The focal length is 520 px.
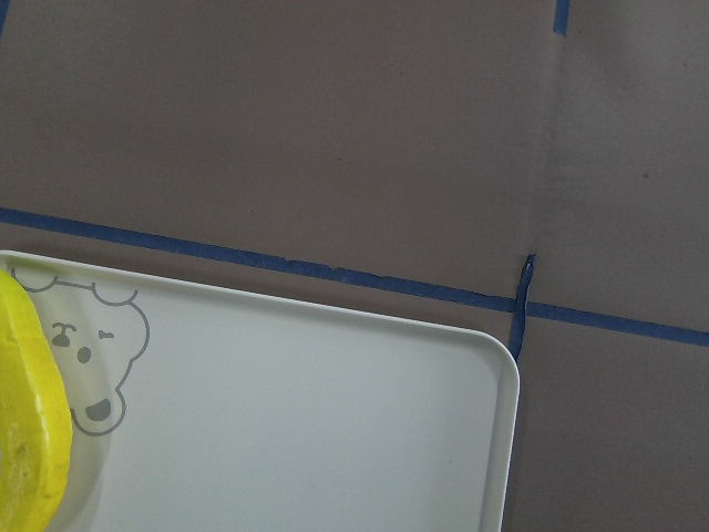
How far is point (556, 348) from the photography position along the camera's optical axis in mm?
361

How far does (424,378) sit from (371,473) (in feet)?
0.239

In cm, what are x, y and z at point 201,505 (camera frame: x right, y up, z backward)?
(-10.2, -15.7, -34.0)

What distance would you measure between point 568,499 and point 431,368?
129 millimetres

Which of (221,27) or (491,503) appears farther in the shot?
(221,27)

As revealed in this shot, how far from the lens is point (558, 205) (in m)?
0.371

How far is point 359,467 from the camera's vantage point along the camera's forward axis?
0.347 meters

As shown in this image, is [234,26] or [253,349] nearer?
[253,349]

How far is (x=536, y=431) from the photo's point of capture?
0.355 metres

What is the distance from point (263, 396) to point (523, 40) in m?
0.319

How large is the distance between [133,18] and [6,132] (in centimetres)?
12.1

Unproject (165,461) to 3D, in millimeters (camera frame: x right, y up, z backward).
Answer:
(-126, -128, -343)

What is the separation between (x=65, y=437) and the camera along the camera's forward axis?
0.327m

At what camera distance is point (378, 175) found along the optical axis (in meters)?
0.368

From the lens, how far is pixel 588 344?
363 mm

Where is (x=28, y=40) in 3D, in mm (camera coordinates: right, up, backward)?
(-235, 164, -368)

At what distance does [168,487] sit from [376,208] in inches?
9.21

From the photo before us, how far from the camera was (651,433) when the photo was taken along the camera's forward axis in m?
0.358

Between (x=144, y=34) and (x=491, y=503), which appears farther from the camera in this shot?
(x=144, y=34)

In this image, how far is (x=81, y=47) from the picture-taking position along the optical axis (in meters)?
0.369

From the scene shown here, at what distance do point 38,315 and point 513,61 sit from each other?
0.381 meters
